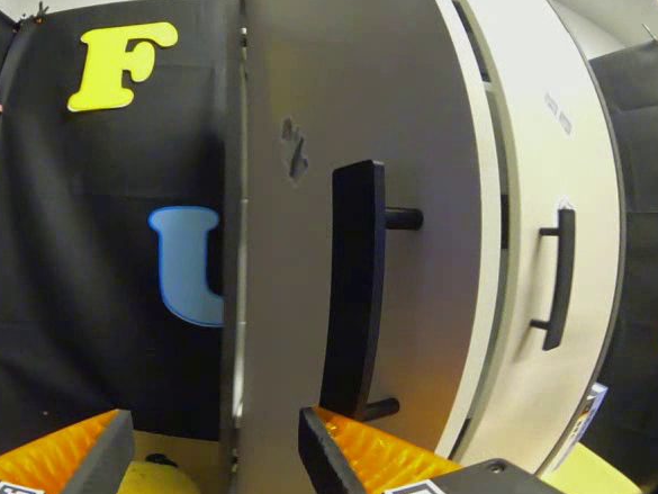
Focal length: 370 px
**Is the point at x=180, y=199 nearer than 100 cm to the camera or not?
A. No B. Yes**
B

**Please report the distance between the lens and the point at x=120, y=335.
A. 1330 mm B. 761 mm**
B

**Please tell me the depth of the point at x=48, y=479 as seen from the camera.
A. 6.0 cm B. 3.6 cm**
A

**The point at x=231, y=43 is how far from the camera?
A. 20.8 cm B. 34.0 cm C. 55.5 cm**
B

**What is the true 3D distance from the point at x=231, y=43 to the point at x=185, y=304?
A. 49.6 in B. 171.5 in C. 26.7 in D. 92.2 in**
C

